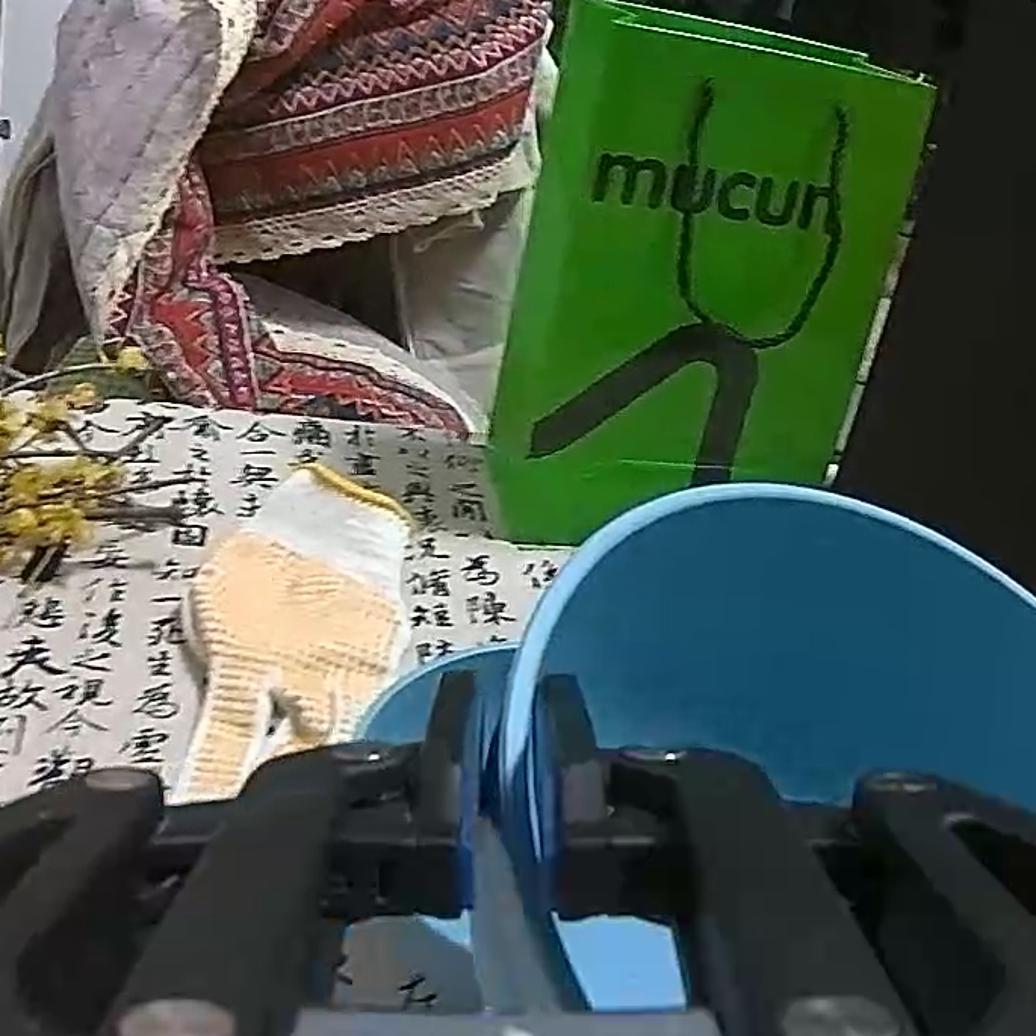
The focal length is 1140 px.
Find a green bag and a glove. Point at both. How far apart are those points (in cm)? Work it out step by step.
Green bag: pixel (728, 176), depth ≈ 53.1 cm
Glove: pixel (298, 599), depth ≈ 51.0 cm
Difference across the image ≈ 28.4 cm
Depth difference = 53.1 - 51.0 = 2.1 cm
Distance = √(difference across the image² + depth difference²) = √(28.4² + 2.1²) = 28.5 cm
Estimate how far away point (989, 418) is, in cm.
56.4
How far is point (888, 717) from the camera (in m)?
0.227
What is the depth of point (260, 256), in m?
1.127
